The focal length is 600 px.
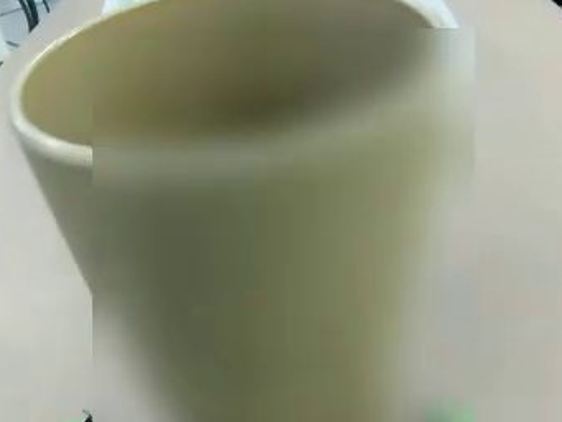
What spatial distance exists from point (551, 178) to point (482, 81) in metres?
0.129

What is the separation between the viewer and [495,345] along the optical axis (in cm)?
24.1

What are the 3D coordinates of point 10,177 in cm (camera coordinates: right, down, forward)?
(-18.9, -2.6, 38.9)

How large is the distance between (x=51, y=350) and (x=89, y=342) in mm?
19

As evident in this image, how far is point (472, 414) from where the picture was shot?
8.48 inches

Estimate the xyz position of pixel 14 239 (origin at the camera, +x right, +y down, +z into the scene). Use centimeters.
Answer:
(-15.8, 1.5, 33.1)

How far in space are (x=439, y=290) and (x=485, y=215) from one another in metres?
0.066

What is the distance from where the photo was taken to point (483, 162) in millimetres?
349

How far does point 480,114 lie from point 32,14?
69.6 centimetres

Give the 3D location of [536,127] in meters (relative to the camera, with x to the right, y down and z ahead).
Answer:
(0.173, -0.059, 0.379)

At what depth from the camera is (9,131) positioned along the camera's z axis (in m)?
0.447

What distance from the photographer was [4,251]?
1.059 ft

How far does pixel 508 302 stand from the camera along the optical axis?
0.853ft

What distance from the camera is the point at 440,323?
251 mm

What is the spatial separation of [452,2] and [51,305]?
1.644 ft

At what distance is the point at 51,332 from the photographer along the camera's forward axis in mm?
270

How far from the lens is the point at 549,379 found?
0.224 m
